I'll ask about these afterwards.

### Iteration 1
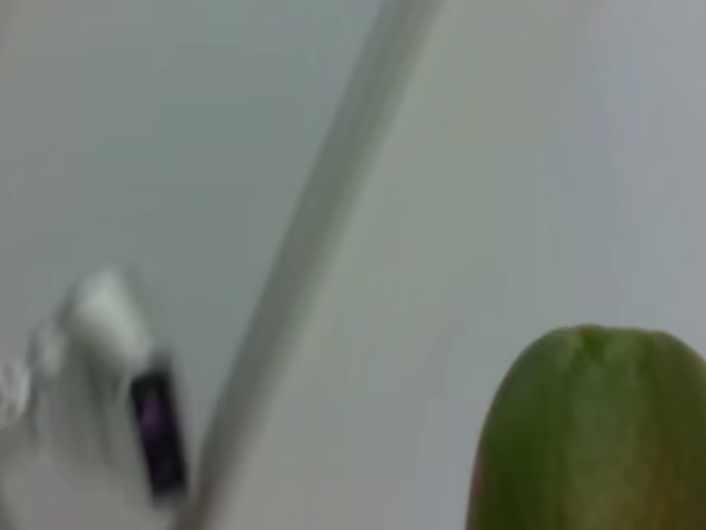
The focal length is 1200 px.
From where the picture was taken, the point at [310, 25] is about 119.5cm away.

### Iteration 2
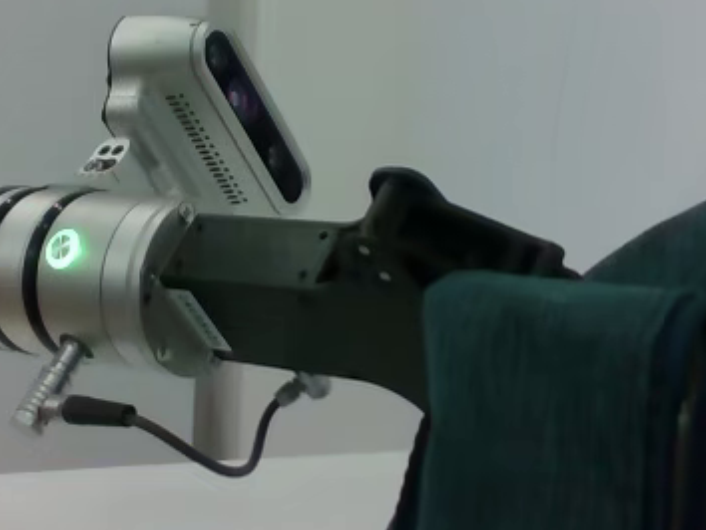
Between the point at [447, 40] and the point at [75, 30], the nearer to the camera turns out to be the point at [447, 40].
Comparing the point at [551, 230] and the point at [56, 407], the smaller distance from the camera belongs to the point at [56, 407].
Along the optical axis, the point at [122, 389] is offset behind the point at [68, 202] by 96.8cm.
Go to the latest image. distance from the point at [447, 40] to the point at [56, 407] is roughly 62.1cm
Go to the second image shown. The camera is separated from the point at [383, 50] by 101.2cm.
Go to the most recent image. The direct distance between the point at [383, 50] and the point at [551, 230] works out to 26.6cm.
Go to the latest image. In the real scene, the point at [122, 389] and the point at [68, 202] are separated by 99.5cm, point to point.
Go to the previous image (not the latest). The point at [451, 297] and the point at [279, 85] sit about 41.2cm from each other.
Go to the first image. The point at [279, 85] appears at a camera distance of 121.0cm.
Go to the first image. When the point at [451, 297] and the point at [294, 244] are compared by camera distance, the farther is the point at [294, 244].
